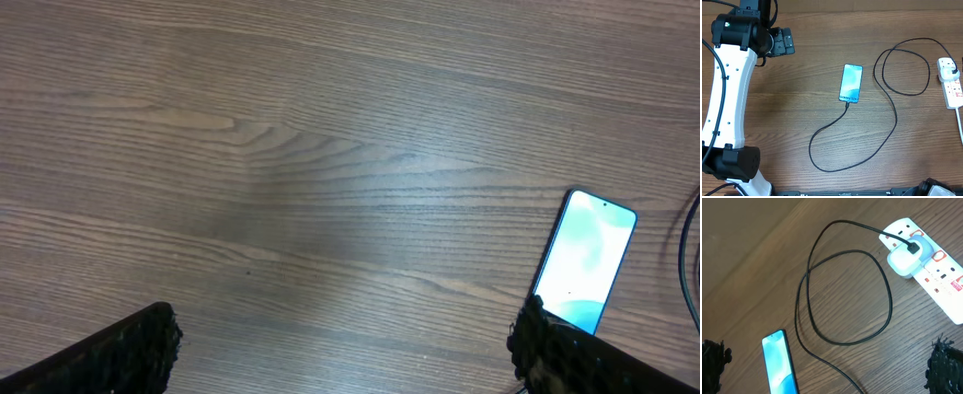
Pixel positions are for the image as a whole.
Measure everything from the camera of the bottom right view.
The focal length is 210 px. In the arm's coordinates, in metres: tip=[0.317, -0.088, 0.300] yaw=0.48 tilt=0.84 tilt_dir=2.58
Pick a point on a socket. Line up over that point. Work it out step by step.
Socket: at (949, 282)
Spot straight below the gripper: (921, 339)
Gap right in the image ≈ 0.053 m
Gap up in the image ≈ 0.086 m
Image right, in the arm's axes = (cos(yaw), sin(yaw)) = (cos(0.48), sin(0.48)) = (0.887, 0.462)
Image up, in the arm's axes = (-sin(yaw), cos(yaw)) = (-0.462, 0.887)
Move = gap right · image right + gap up · image up = 0.053 · (0.887, 0.462) + 0.086 · (-0.462, 0.887) = (0.007, 0.101) m
Goal = tip + move = (0.317, -0.088) + (0.007, 0.101) = (0.324, 0.013) m
Distance to move = √(0.007² + 0.101²) = 0.101 m
Lined up before moving (within 0.02 m)? 0.101 ≥ 0.02, so no
